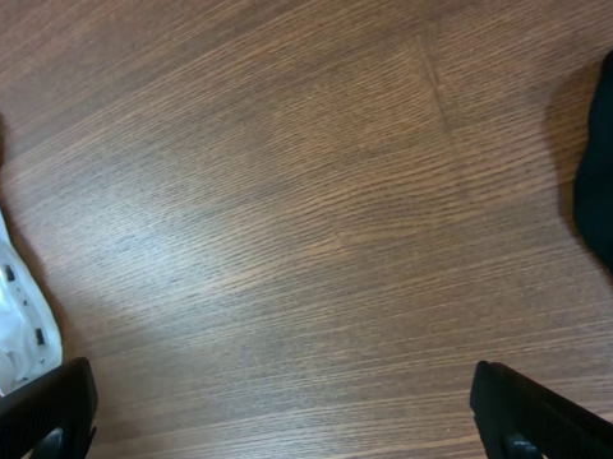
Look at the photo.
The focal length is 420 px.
How far is the spot at [0, 211] from me, looking through this camera? I need it in cm.
It's about 32.0 cm away.
Please report the distance between the lens and the spot at [411, 204]. I need it in cm.
Roughly 23.5 cm from the viewpoint.
does the camera sit more than 14 cm from the spot at [402, 149]
yes
Can you tell how far the spot at [32, 417] is from the camera? I need it in cm.
That's 6.9 cm.
Which is farther from the spot the photo was taken from, the spot at [123, 375] or the spot at [574, 283]?
The spot at [123, 375] is the more distant one.
